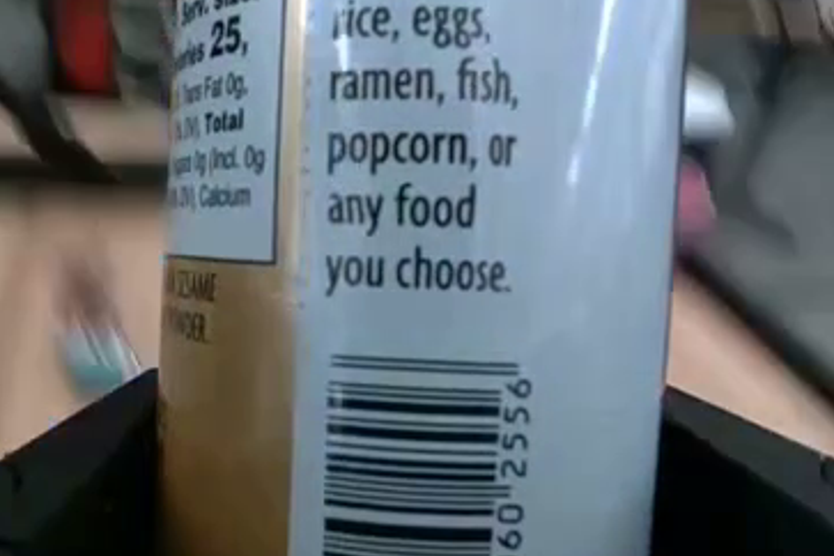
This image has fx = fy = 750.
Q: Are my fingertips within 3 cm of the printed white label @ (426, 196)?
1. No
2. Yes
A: 1. No
